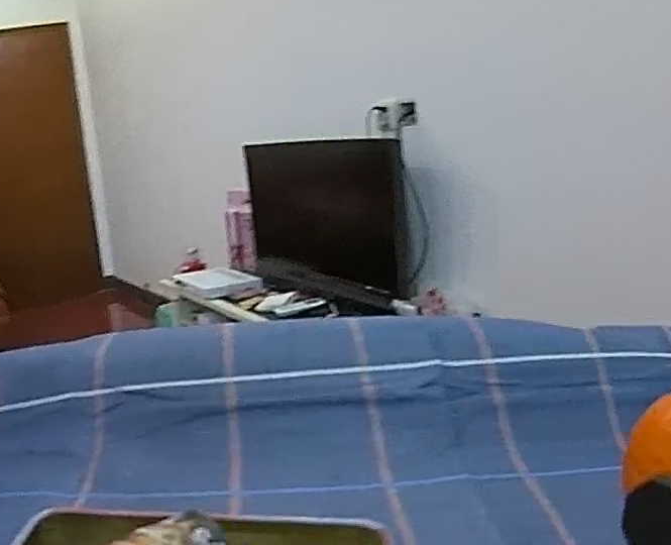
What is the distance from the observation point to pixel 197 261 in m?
2.472

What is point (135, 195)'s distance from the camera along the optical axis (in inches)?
143.43

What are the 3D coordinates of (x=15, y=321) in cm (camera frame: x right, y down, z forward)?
(-206.9, 25.7, 364.5)

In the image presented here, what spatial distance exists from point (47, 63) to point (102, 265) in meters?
1.579

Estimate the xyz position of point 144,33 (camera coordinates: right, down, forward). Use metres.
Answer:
(-0.937, -1.368, 3.147)

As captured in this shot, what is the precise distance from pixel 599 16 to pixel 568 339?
43.06 inches

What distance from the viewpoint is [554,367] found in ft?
1.372

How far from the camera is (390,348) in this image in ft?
1.381

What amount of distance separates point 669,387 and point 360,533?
1.034 feet

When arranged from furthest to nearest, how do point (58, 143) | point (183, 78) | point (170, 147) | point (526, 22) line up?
point (58, 143), point (170, 147), point (183, 78), point (526, 22)

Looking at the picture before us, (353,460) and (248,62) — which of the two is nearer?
(353,460)

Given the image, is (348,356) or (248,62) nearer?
(348,356)

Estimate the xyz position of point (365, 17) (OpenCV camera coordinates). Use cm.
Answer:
(13.7, -79.5, 181.8)

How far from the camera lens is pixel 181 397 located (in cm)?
38.7

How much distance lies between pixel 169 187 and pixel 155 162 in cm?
19.3

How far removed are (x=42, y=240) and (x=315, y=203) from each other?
9.260 ft

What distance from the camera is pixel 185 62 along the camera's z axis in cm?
283.3

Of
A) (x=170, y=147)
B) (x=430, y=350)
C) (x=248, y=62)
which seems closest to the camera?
(x=430, y=350)

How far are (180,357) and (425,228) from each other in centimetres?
144.1

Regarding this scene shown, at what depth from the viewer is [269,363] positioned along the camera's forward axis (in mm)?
407

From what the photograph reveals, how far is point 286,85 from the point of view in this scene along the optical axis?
7.290 feet

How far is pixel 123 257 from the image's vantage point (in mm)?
4055

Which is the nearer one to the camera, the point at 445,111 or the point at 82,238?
the point at 445,111
